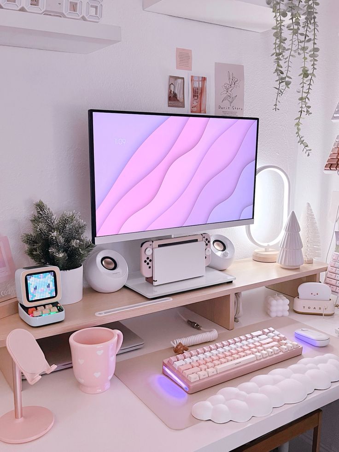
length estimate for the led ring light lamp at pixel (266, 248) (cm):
29
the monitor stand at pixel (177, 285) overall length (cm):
28
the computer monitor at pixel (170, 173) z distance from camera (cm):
178
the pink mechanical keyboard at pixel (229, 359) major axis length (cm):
31
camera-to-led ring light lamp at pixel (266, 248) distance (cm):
211
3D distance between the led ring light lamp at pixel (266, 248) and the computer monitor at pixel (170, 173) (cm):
49
